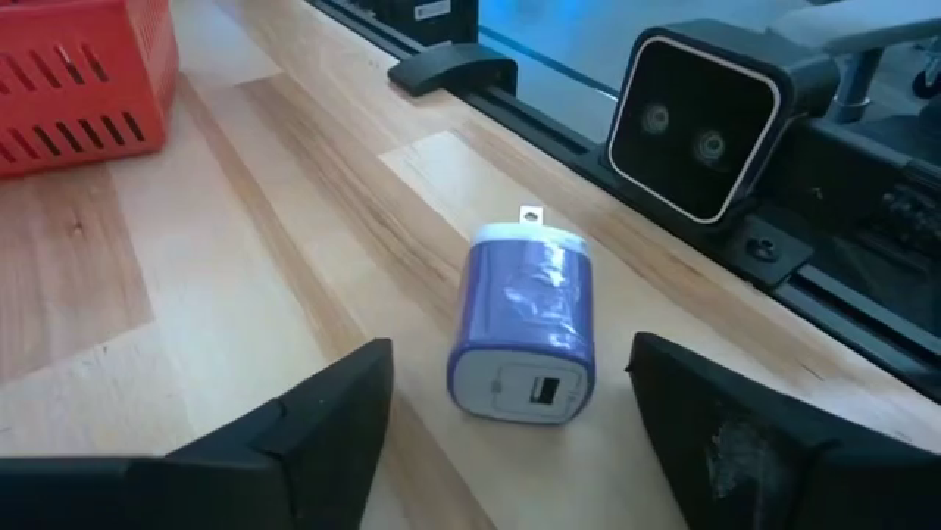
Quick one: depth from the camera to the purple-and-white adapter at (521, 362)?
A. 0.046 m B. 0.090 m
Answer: B
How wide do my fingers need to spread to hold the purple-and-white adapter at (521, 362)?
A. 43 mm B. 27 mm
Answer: B
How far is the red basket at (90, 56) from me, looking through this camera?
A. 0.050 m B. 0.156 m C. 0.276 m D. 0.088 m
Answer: B
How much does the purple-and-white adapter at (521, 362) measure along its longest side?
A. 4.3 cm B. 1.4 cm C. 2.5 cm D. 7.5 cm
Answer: A
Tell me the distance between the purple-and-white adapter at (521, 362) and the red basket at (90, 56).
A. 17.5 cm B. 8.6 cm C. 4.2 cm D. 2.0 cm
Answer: A
